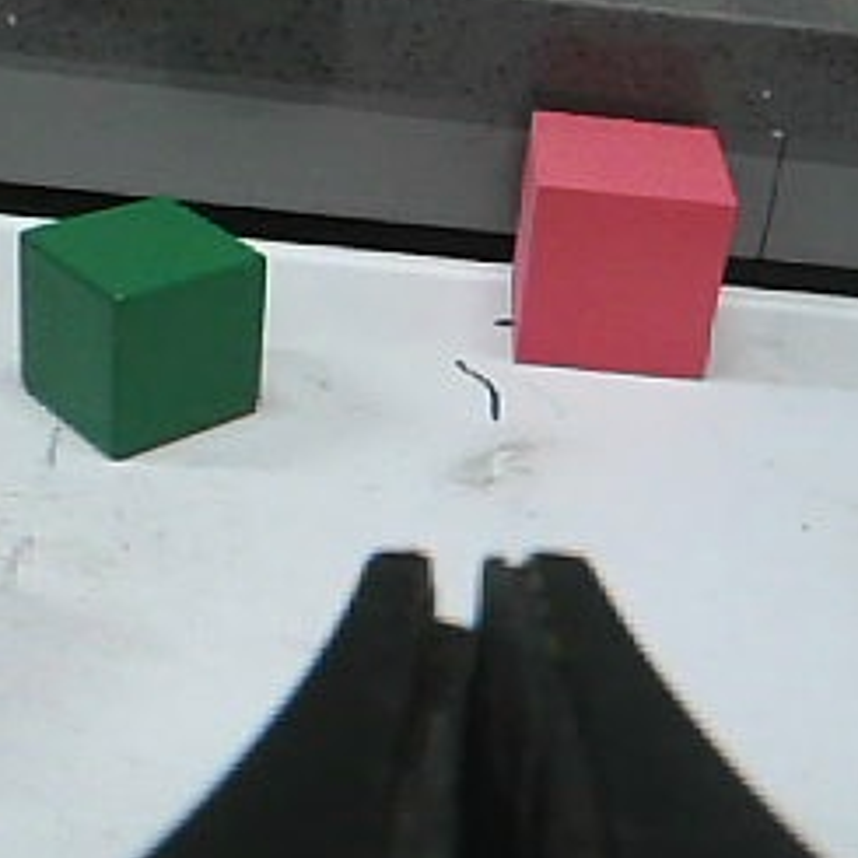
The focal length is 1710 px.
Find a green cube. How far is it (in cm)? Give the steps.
Location: (138, 295)
Edge pixels: (143, 201), (143, 450)
Span in the image = 450 - 201 = 249 px
Actual span ≈ 7.0 cm
Distance = focal length · actual span / span in the image = 1710 · 7.0 / 249 = 48.1 cm
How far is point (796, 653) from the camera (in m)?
0.41
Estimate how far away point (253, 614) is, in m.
0.40
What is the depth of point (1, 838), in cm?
33.4
